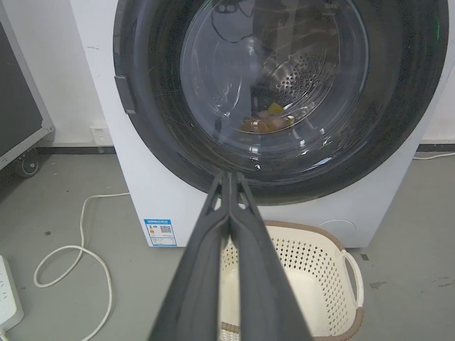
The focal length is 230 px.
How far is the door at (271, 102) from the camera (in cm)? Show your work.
True size ≈ 47.1 cm
Edges: (133, 102), (428, 102)
Apparent size = 428 − 133 = 295 px
Distance from the camera = focal length × true size / apparent size = 230 × 47.1 / 295 = 36.7 cm
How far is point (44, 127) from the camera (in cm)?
101.6
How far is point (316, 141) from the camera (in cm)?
44.8
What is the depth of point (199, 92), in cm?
42.2
